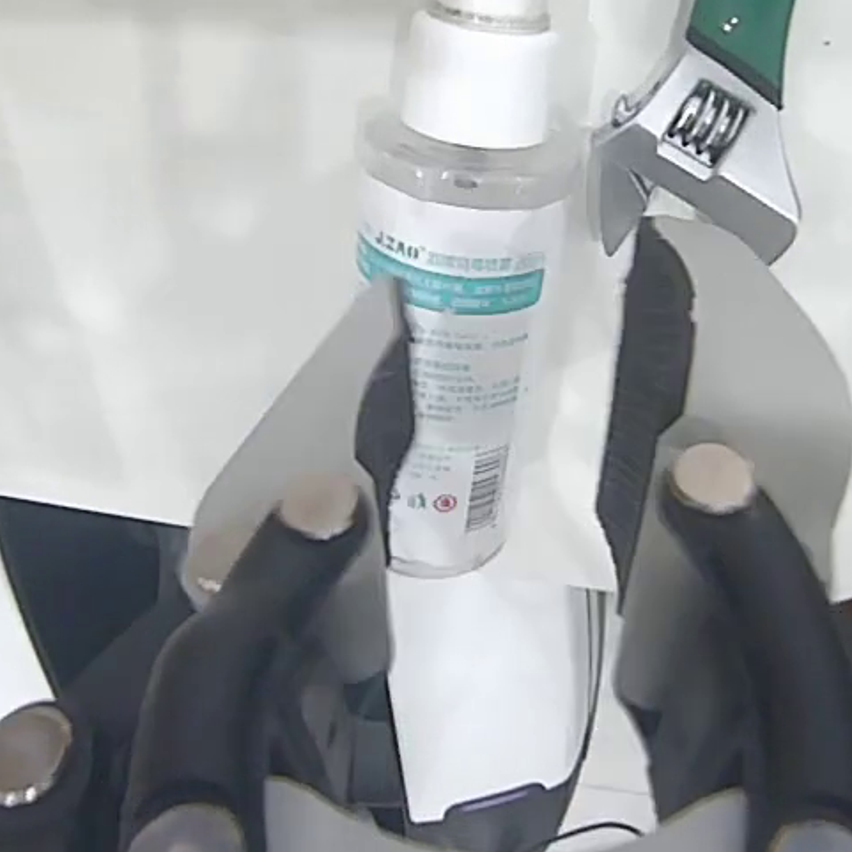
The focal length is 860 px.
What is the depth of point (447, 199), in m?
0.145
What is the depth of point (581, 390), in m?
0.201
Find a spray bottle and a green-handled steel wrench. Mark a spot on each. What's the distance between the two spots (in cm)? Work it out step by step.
Spray bottle: at (464, 156), depth ~ 14.6 cm
Green-handled steel wrench: at (702, 137), depth ~ 15.9 cm
Offset across the image ~ 4.4 cm
Depth offset = 15.9 - 14.6 = 1.3 cm
Distance = sqrt(offset across the image**2 + depth offset**2) = sqrt(4.4**2 + 1.3**2) = 4.6 cm
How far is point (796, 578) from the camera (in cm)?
7.2
